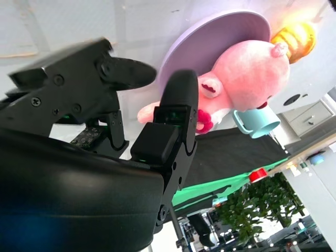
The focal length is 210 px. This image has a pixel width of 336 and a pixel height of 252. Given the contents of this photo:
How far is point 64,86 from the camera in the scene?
0.075m

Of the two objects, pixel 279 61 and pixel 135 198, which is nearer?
pixel 135 198

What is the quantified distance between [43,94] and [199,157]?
0.883 m

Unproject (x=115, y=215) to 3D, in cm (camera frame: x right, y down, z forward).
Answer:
(-1.8, 2.9, 6.7)

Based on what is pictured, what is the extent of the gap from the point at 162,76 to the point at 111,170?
28.3 cm

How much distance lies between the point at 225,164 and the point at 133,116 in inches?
25.55

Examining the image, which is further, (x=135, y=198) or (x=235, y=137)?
(x=235, y=137)

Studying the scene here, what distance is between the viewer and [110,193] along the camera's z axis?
0.214ft

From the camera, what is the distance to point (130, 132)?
1.524 feet

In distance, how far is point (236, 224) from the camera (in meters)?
3.785

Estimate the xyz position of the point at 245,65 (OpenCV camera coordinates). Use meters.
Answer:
(0.106, -0.086, 0.287)

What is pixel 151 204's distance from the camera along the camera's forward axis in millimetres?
82

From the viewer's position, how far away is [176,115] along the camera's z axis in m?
0.131

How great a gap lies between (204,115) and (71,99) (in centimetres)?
22.9

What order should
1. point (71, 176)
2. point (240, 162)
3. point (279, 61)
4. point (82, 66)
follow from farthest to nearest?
point (240, 162)
point (279, 61)
point (82, 66)
point (71, 176)

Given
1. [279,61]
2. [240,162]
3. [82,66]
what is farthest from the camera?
[240,162]

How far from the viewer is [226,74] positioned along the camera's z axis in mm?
300

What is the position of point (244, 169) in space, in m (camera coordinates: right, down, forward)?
(0.348, 0.197, 0.960)

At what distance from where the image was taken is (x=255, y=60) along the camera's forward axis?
28.3cm

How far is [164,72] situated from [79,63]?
25.7cm

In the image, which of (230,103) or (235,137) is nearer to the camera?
(230,103)

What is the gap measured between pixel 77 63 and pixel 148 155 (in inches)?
2.14

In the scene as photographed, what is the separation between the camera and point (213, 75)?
31.0 centimetres
